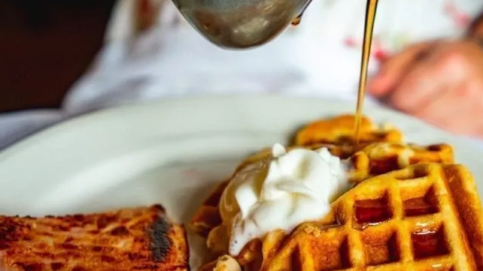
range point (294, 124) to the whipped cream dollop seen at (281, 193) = 10 cm
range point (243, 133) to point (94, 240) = 11 cm
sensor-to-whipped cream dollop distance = 43 cm
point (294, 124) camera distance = 53 cm
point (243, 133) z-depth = 53 cm
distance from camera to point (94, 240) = 45 cm
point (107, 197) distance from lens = 50 cm
